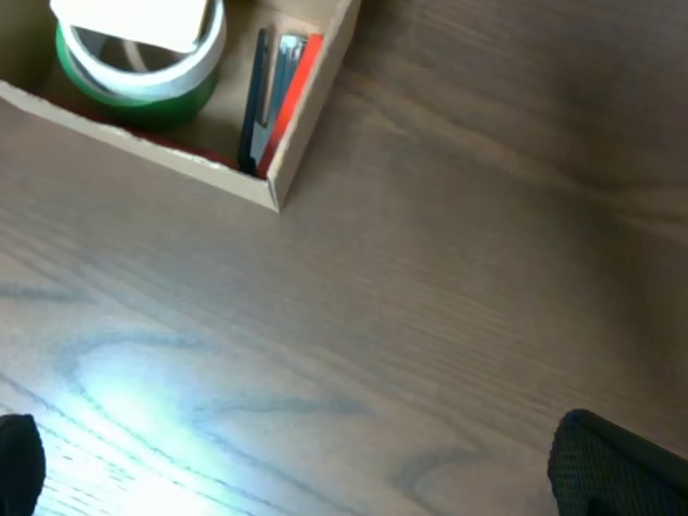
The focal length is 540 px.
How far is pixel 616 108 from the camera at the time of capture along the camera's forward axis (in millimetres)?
383

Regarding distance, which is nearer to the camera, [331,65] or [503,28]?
[331,65]

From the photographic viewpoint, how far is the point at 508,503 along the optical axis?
1.176 feet

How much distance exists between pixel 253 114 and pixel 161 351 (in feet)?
0.54

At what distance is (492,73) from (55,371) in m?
0.36

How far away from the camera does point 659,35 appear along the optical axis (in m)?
0.39

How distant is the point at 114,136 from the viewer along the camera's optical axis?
0.27 meters

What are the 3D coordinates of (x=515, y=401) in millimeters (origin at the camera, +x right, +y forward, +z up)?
(111, 363, -94)

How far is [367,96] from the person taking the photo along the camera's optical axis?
368 mm

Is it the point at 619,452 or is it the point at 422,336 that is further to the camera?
the point at 422,336

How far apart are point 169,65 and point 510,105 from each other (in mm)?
226

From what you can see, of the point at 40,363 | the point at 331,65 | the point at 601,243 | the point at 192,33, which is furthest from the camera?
the point at 601,243

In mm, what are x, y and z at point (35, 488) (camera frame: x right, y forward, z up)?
(-55, 90, -41)

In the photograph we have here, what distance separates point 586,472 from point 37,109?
0.31 metres

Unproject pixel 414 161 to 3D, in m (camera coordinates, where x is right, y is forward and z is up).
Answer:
(0.046, 0.368, 0.065)

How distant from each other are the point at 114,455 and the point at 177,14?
10.69 inches

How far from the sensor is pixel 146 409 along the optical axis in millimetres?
341

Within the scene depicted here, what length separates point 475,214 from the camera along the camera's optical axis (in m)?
0.37

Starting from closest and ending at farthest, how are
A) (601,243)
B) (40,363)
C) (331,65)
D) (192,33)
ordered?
(192,33) < (331,65) < (40,363) < (601,243)

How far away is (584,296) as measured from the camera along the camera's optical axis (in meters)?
0.37

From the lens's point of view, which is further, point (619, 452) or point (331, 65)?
point (331, 65)

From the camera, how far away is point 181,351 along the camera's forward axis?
0.34m

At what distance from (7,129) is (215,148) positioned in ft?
0.47
